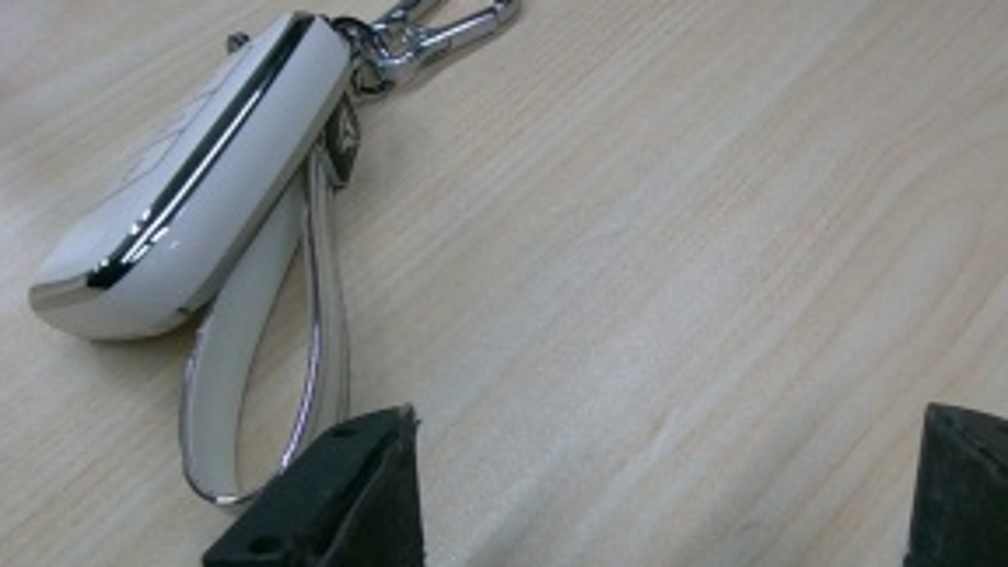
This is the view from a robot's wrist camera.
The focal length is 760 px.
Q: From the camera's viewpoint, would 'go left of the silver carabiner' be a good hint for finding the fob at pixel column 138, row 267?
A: yes
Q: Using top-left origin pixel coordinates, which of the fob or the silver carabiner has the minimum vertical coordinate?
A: the silver carabiner
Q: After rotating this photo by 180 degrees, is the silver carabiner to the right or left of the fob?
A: left
